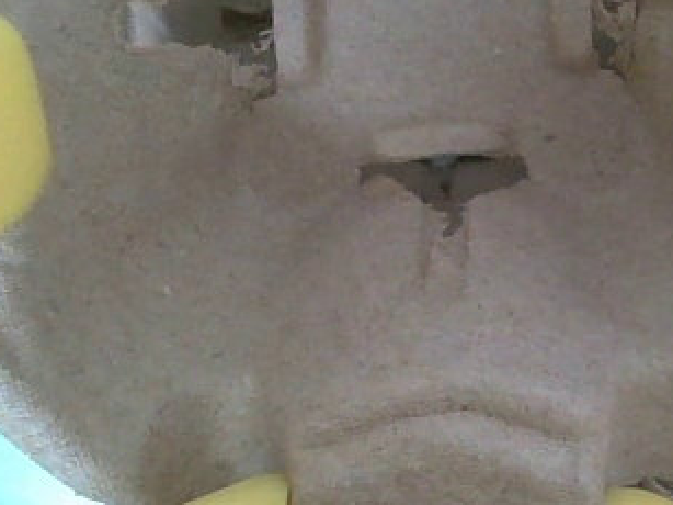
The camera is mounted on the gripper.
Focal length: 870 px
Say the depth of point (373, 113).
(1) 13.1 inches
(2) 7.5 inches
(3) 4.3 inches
(3) 4.3 inches

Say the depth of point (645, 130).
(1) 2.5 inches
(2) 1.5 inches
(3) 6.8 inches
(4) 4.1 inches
(4) 4.1 inches

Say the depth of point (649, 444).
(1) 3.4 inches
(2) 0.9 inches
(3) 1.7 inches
(1) 3.4 inches

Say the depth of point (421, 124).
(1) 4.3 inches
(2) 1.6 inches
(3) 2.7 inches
(1) 4.3 inches

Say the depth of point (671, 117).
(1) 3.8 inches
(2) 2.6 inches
(1) 3.8 inches

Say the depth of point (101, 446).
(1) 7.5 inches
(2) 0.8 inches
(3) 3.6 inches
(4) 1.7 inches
(3) 3.6 inches

